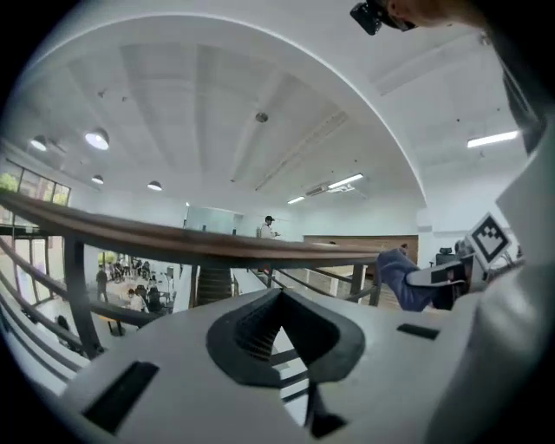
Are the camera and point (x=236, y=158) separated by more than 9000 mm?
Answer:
No
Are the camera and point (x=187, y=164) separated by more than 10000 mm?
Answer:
No
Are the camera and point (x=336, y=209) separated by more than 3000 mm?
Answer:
Yes
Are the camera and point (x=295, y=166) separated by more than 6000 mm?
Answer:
No
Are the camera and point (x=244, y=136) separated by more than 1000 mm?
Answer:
Yes
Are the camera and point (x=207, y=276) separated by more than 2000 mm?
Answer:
Yes
